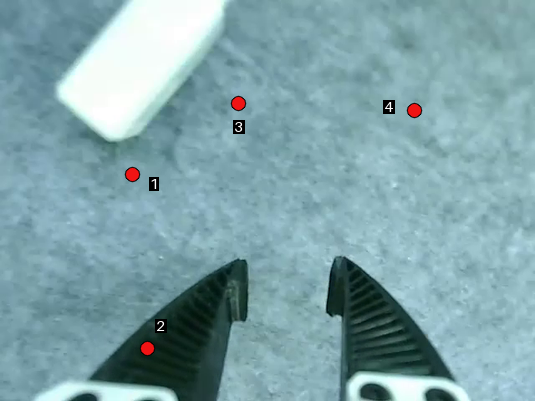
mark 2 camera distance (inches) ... 3.4
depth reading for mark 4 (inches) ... 5.5
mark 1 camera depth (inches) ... 5.6
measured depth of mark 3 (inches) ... 5.4
